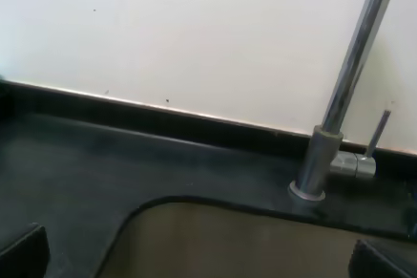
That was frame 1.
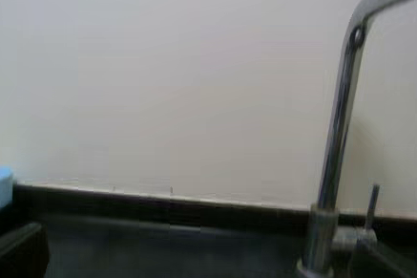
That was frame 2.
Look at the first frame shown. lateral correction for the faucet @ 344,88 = Right
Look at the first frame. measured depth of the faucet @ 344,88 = 358 mm
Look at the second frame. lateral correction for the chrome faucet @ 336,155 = Right 165 mm
